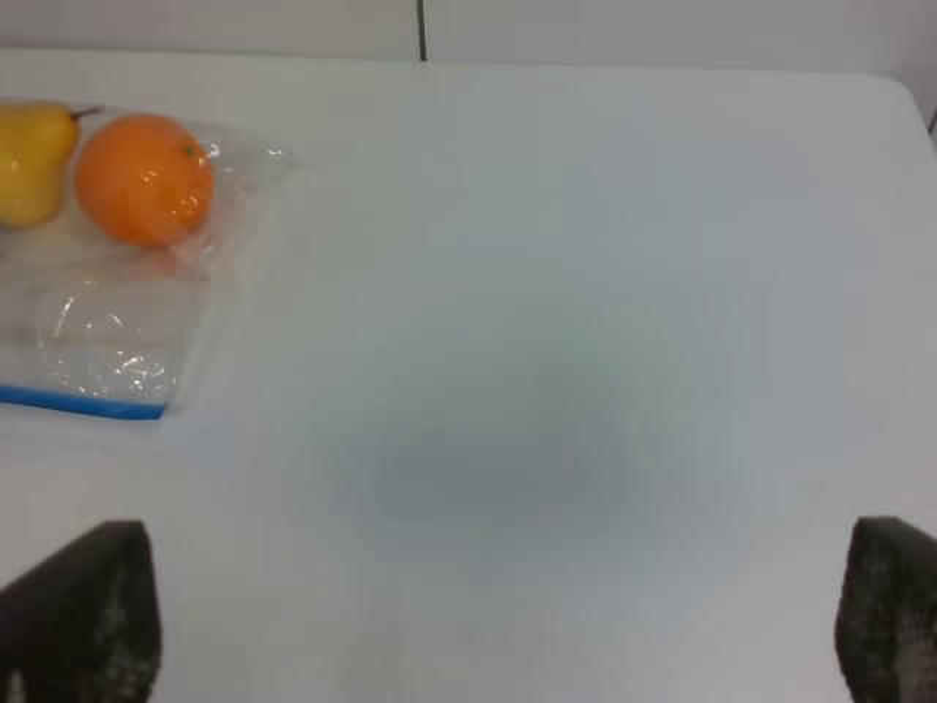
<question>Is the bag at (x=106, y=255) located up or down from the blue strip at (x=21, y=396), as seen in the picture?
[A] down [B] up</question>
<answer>B</answer>
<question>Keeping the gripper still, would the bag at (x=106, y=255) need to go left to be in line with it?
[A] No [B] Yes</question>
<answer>A</answer>
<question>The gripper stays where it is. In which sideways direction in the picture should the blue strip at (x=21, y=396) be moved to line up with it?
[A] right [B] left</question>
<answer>A</answer>
